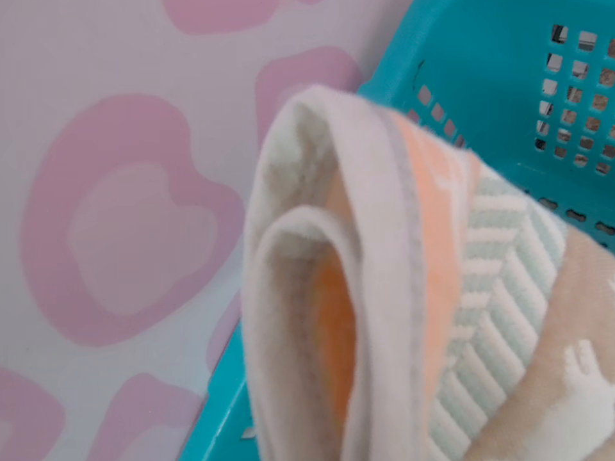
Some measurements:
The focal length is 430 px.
What's the depth to the spot at pixel x=565, y=269?
A) 105 millimeters B) 52 millimeters
Answer:
A)
What's the spatial distance between the spot at pixel x=404, y=26 and the spot at pixel x=98, y=46?
A) 197 millimeters B) 338 millimeters C) 114 millimeters
Answer:
C)
Check which of the spot at pixel x=128, y=290 and the spot at pixel x=533, y=415 is farther from the camera.
A) the spot at pixel x=128, y=290 B) the spot at pixel x=533, y=415
Answer:
A)
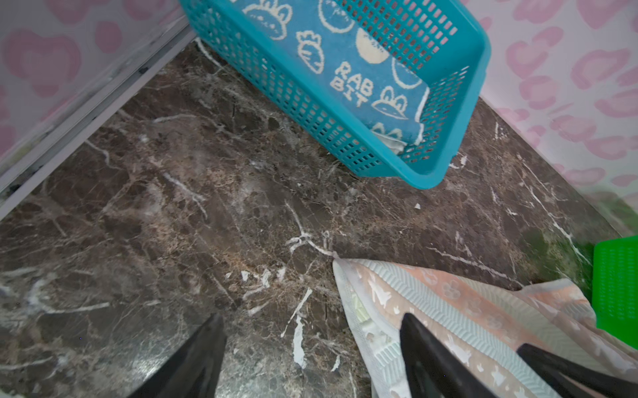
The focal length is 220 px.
What's the depth to the spot at pixel x=459, y=184?
A) 378 millimeters B) 794 millimeters
Answer:
A)
What's the spatial distance between the spot at pixel x=218, y=108 and the spot at pixel x=481, y=38?
A) 351 millimeters B) 544 millimeters
Answer:
A)
Check which of the spot at pixel x=481, y=38 and the spot at pixel x=62, y=200 is farther from the camera.
A) the spot at pixel x=62, y=200 B) the spot at pixel x=481, y=38
Answer:
B)
